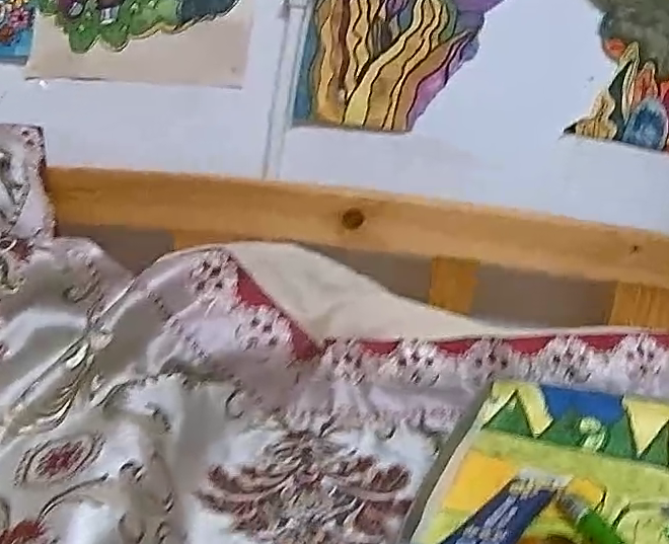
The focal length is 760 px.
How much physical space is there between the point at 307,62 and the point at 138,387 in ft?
1.260

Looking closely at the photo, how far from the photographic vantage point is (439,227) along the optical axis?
727 mm

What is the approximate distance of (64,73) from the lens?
2.565 ft

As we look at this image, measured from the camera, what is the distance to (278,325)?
0.620 metres

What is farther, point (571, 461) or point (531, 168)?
point (531, 168)

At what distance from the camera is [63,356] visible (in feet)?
1.805

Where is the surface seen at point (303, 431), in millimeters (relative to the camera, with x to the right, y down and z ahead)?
(-28, 134, 630)

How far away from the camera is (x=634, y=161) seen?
2.508 ft

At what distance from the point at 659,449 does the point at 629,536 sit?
0.121 m

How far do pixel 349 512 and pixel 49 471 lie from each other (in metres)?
0.210

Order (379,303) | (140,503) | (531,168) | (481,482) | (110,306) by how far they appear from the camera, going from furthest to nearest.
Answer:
(531,168), (379,303), (110,306), (481,482), (140,503)

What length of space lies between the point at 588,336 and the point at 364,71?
354 millimetres

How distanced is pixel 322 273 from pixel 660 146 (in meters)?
0.389

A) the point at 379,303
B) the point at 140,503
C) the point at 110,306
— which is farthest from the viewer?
the point at 379,303

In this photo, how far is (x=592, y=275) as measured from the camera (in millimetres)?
723

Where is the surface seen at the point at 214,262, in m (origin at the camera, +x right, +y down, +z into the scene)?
(-0.102, -0.009, 0.634)

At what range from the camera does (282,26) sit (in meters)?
0.763

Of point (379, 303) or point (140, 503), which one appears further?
point (379, 303)

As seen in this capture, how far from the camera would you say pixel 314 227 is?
0.733 meters

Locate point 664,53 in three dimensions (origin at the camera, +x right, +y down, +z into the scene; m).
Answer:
(0.344, -0.250, 0.740)

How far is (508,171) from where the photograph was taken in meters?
0.777

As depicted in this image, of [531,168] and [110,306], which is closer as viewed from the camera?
[110,306]

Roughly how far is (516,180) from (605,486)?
362 millimetres
